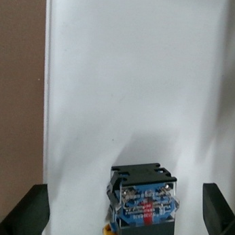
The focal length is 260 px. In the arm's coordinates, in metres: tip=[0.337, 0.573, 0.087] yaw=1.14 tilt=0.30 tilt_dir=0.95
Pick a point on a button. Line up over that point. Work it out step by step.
Button: pixel (141, 209)
Where the gripper would land: (125, 189)
Offset right in the image: about 0.003 m
Offset up in the image: about -0.002 m
Image right, in the arm's axes = (cos(yaw), sin(yaw)) = (cos(1.14), sin(1.14)) = (0.418, 0.909)
Image up, in the arm's axes = (-sin(yaw), cos(yaw)) = (-0.909, 0.418)
Move = offset right * image right + offset up * image up = 0.003 * (0.418, 0.909) + (-0.002) * (-0.909, 0.418) = (0.003, 0.002) m
New position = tip + move = (0.337, 0.573) + (0.003, 0.002) = (0.340, 0.575) m
Distance to move = sqrt(0.003^2 + 0.002^2) = 0.004 m
Lined up to begin with (within 0.02 m)? 0.004 < 0.02, so yes
